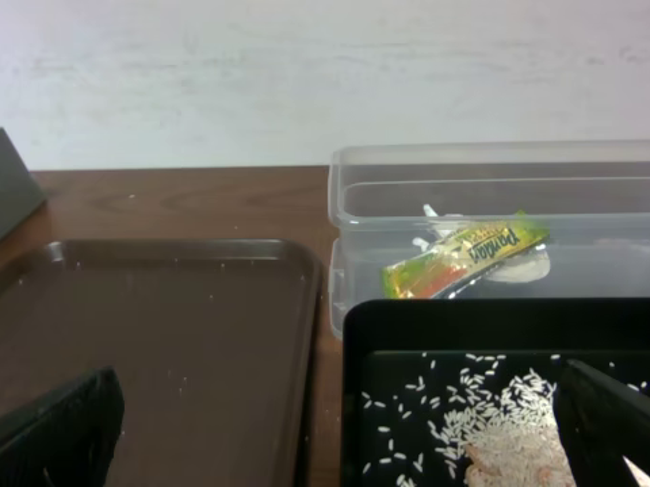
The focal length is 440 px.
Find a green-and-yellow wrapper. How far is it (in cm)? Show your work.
Position in the image: (475, 248)
Edges: (385, 294), (530, 222)
Size in pixels = sqrt((530 - 385)**2 + (294 - 222)**2) = 162 px
True size ~ 12.4 cm
Depth = focal length * true size / size in pixels = 440 * 12.4 / 162 = 33.7 cm
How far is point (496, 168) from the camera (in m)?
0.379
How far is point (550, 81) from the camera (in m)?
0.541
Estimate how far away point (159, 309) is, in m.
0.366
